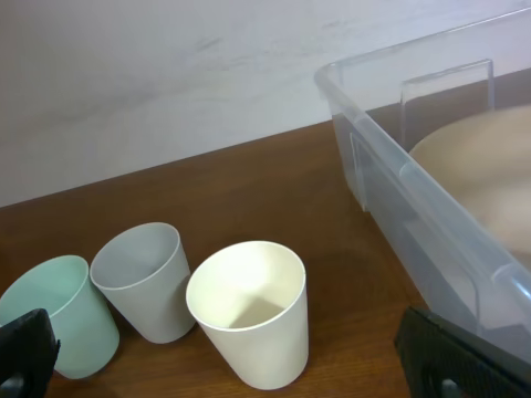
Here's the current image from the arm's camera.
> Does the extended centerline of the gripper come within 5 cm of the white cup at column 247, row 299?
No.
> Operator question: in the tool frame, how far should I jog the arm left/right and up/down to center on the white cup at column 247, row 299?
Right 1.3 cm / down 11.8 cm.
